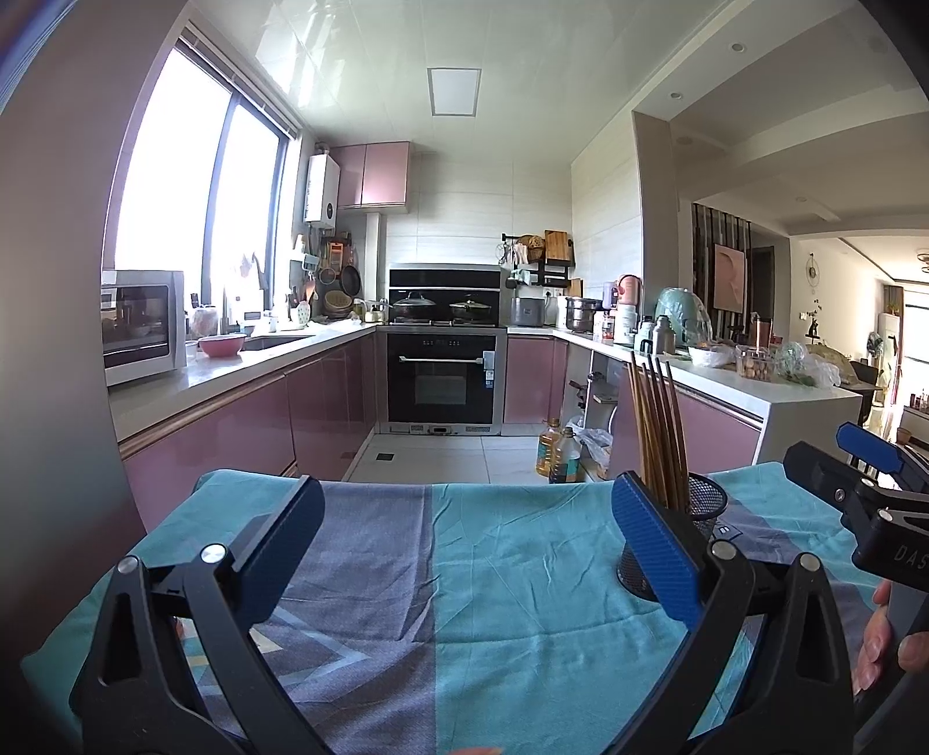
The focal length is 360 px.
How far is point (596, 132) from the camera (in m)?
2.036
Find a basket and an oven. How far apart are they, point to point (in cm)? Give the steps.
Basket: pixel (708, 499), depth ≈ 26.1 cm
Oven: pixel (446, 376), depth ≈ 248.6 cm
Gap across the image ≈ 38.2 cm
Depth gap = 248.6 − 26.1 = 222.5 cm
Distance = √(gap across the image² + depth gap²) = √(38.2² + 222.5²) = 225.8 cm
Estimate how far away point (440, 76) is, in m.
1.490
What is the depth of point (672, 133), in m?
1.881
